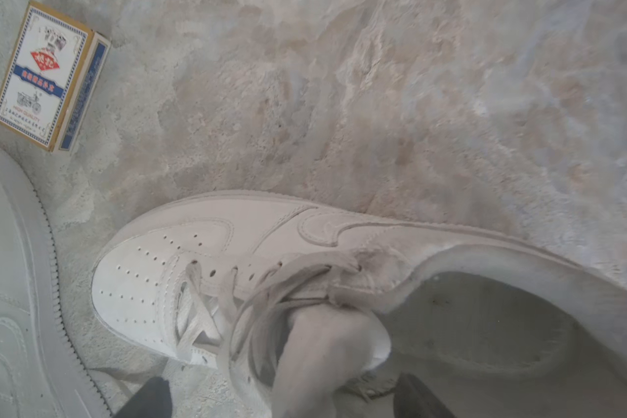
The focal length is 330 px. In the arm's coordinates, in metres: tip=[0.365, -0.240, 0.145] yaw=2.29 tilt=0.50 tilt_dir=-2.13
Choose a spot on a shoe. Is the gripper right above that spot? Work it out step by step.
Shoe: at (256, 302)
Where the gripper would land: (284, 387)
Offset right in the picture ≈ -0.012 m
Offset up in the picture ≈ 0.016 m
Picture right, in the arm's axes = (cos(yaw), sin(yaw)) = (cos(2.29), sin(2.29)) = (-0.659, 0.752)
Picture up, in the arm's axes = (-sin(yaw), cos(yaw)) = (-0.752, -0.659)
Move = offset right × picture right + offset up × picture up = -0.012 × (-0.659, 0.752) + 0.016 × (-0.752, -0.659) = (-0.004, -0.020) m
New position = tip + move = (0.365, -0.240) + (-0.004, -0.020) = (0.361, -0.260) m
Length of the move = √((-0.004)² + (-0.020)²) = 0.02040 m
Lined up (within 0.02 m)? 0.02040 ≥ 0.02, so no
